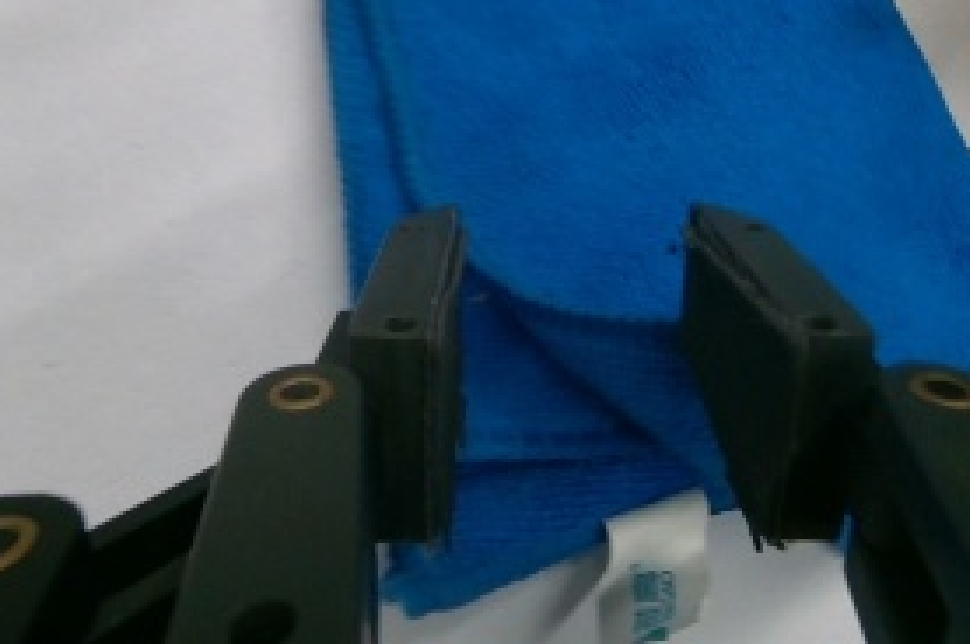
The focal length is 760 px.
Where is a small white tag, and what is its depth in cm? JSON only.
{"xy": [656, 579], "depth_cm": 13.2}
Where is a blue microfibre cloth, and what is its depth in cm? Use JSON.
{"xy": [625, 54], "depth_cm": 18.6}
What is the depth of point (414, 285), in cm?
8.4
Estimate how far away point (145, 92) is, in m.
0.16
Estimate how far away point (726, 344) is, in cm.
9.0
